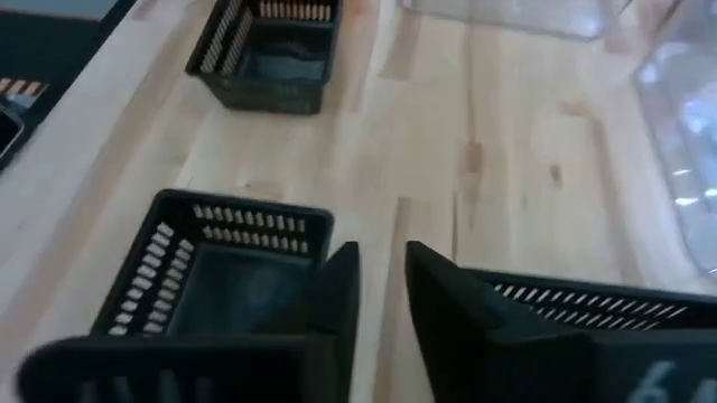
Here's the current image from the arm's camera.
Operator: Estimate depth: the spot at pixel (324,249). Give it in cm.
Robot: ~22.1 cm.
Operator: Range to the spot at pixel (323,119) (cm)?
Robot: ~32.9 cm.
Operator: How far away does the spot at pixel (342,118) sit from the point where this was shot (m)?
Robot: ~0.330 m.
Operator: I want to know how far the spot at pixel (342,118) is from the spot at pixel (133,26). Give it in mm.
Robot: ~265 mm.
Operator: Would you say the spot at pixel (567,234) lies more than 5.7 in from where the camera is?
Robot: Yes.
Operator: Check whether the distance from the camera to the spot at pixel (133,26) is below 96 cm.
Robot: Yes.
